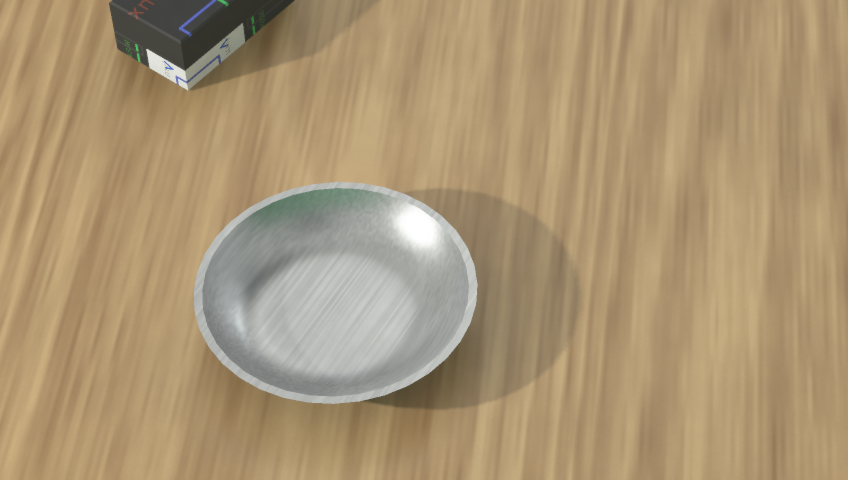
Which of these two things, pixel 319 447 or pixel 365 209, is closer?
pixel 319 447

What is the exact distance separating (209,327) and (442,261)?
0.289ft

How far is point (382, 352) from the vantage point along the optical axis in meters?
0.687

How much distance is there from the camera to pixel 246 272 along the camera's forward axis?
27.81 inches

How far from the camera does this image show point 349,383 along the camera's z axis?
0.677 meters

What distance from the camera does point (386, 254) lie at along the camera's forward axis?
715mm

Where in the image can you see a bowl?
[335,292]

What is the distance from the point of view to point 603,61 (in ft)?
2.573

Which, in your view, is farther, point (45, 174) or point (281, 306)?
point (45, 174)

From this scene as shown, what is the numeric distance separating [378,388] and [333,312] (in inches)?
1.76

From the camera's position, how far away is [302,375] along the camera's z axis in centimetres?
68.0

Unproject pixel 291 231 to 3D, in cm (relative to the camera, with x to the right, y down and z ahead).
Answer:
(-4.9, -0.3, 71.7)

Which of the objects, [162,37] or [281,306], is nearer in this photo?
[281,306]

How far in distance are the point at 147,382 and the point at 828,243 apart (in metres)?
0.254

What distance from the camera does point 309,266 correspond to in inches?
28.05

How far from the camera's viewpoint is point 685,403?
2.216 ft

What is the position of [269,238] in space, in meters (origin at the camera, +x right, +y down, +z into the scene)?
(-0.057, -0.001, 0.714)
